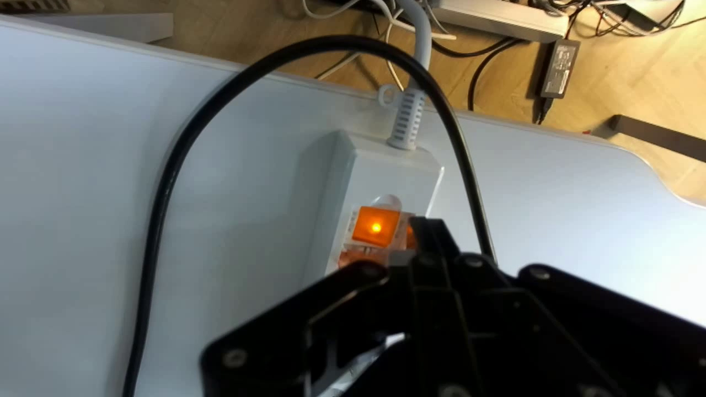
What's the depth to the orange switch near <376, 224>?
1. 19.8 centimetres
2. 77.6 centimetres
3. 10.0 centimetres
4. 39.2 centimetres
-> 1
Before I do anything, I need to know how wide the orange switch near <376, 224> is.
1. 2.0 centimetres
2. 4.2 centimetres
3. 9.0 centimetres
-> 1
